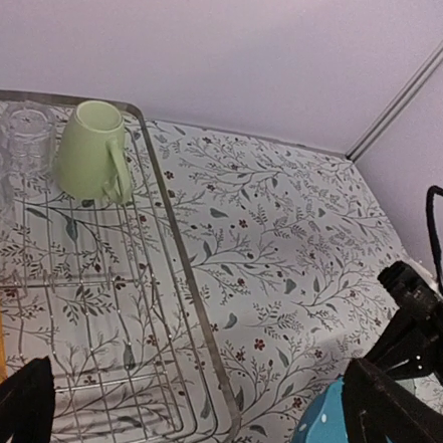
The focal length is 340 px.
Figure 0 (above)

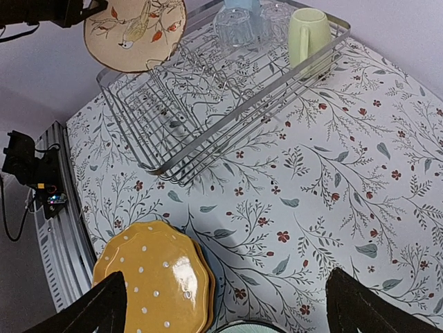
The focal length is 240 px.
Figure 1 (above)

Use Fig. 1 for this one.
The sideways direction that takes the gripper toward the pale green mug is right.
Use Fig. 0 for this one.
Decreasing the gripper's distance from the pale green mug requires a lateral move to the left.
